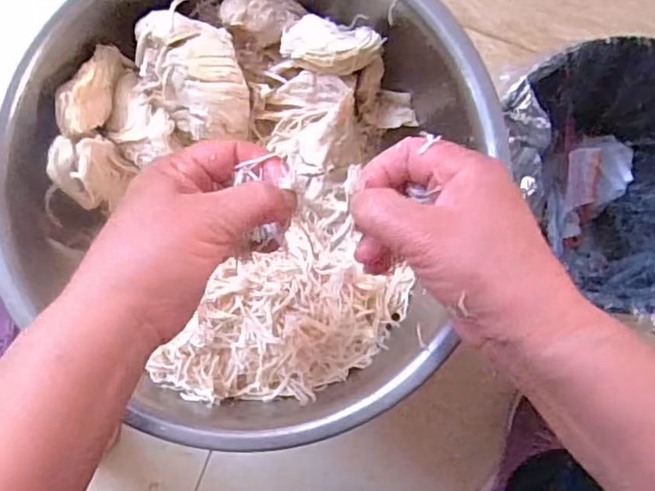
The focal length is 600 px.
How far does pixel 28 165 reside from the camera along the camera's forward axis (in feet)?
1.285

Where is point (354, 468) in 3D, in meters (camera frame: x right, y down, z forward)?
(0.030, 0.259, 0.692)

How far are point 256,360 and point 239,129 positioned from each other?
16.2cm

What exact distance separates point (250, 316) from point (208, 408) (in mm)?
68

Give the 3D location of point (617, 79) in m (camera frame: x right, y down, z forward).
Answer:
(0.241, -0.138, 0.531)

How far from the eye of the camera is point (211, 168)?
29.6 cm

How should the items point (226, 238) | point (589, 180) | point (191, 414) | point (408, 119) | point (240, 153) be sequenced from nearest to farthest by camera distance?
point (226, 238) → point (240, 153) → point (191, 414) → point (408, 119) → point (589, 180)

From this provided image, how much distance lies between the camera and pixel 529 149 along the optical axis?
1.663ft

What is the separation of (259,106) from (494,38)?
41.5cm

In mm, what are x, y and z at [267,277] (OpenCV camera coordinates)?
(-42, 22, 411)

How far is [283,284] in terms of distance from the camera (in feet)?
1.356

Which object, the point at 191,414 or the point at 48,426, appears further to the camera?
the point at 191,414

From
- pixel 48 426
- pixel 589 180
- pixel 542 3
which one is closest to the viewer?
pixel 48 426

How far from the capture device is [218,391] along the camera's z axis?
405mm

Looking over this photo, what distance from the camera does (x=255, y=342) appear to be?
404 millimetres

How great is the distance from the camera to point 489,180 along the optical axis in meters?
0.278

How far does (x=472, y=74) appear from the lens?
1.298 ft

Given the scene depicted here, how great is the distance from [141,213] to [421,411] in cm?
52.5

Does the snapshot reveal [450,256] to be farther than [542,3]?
No

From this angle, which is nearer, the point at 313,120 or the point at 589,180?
the point at 313,120

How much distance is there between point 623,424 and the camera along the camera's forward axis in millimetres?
255

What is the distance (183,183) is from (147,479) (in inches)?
20.33

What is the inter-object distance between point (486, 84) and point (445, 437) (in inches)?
17.38
